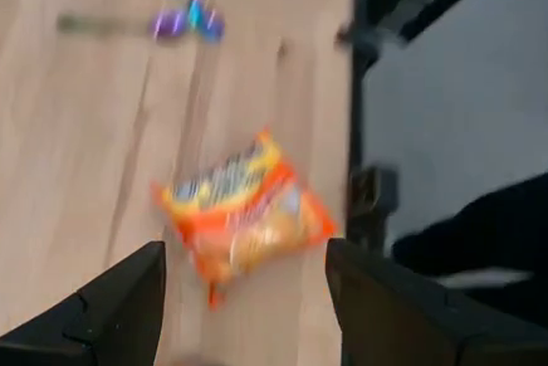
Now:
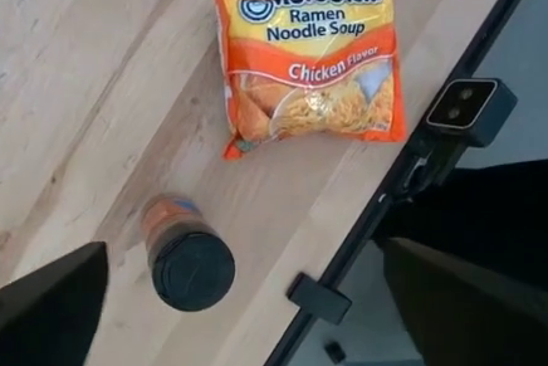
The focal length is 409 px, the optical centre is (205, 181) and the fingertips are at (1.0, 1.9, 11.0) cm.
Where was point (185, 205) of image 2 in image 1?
[196, 361]
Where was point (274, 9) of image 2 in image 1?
[197, 186]
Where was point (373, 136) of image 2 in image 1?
[316, 239]
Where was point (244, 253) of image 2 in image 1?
out of view
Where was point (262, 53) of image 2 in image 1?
[202, 219]
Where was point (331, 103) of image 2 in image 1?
[269, 229]
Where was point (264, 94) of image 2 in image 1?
[217, 247]
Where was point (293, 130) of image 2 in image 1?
[252, 261]
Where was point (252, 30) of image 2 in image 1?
[188, 207]
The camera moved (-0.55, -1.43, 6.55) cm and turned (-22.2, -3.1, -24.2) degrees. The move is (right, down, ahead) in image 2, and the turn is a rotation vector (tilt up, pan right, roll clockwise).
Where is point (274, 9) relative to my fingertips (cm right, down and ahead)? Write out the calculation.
In image 1: (197, 186)
Lens distortion: small
With the camera's turn undone = (197, 186) rotated by (22.2, 3.1, 24.2) degrees = (253, 26)
Parallax in x = 253 - 274 = -21 px
Pixels from centre = 253 - 205 = 48 px
Depth = (focal length × move right - pixels from centre × move ahead) / parallax = (409 × (-0.55) - 48 × 6.55) / (-21) = (-224.95 - 314.4) / (-21) = -539.35 / (-21) = 25.7 cm
Right of the camera = (x - centre x) × depth / focal length = (274 - 205) × 25.7 / 409 = 4.3 cm
Down from the camera = (y - centre y) × depth / focal length = (9 - 181) × 25.7 / 409 = -10.8 cm
Offset = (right, down, depth) - fingertips = (4.3, -10.8, 25.7) - (1.0, 1.9, 11.0) = (3.3, -12.7, 14.7) cm
Between the fingers? no
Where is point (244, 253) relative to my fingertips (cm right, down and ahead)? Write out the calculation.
In image 1: out of view, so can't triangulate
Estimated depth ≈ 33.4 cm
Right of the camera = (x - centre x) × depth / focal length = (244 - 205) × 33.4 / 409 = 3.2 cm
Down from the camera = (y - centre y) × depth / focal length = (253 - 181) × 33.4 / 409 = 5.9 cm
Offset = (right, down, depth) - fingertips = (3.2, 5.9, 33.4) - (1.0, 1.9, 11.0) = (2.2, 4.0, 22.4) cm
Between the fingers? no
